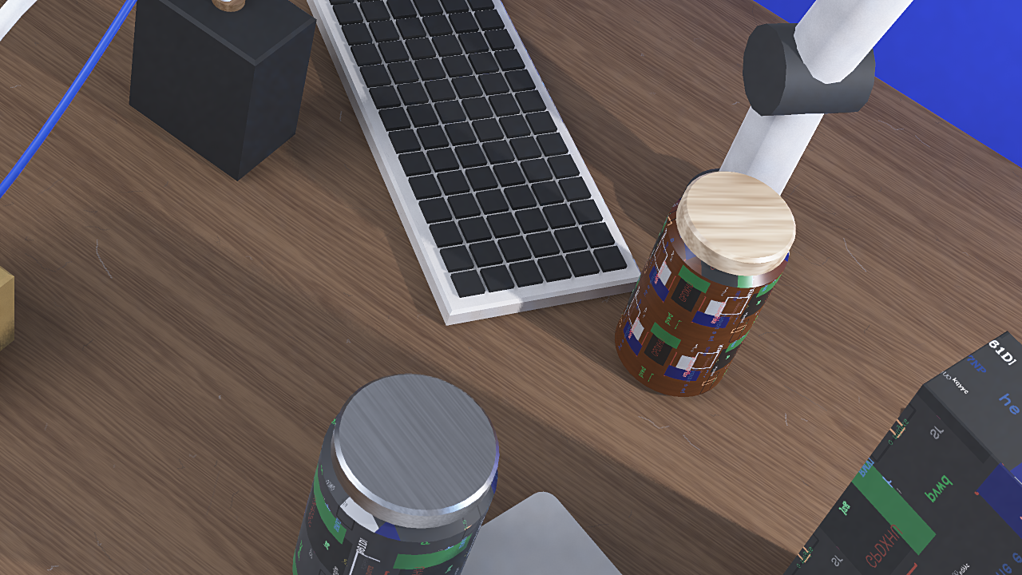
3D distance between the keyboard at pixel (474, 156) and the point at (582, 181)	0.070m
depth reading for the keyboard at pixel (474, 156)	1.054m
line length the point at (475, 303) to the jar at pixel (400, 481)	0.241m
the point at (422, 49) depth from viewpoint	1.102m
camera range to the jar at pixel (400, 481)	0.760m
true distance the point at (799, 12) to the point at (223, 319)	0.507m
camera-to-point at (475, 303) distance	0.986m
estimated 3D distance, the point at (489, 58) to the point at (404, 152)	0.107m
